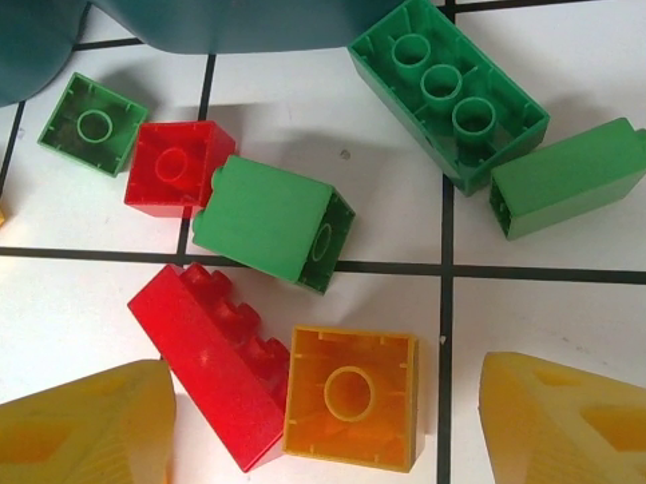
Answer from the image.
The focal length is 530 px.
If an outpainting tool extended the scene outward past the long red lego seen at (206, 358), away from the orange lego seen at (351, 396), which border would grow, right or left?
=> left
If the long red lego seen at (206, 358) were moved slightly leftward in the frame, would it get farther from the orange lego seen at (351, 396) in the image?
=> yes
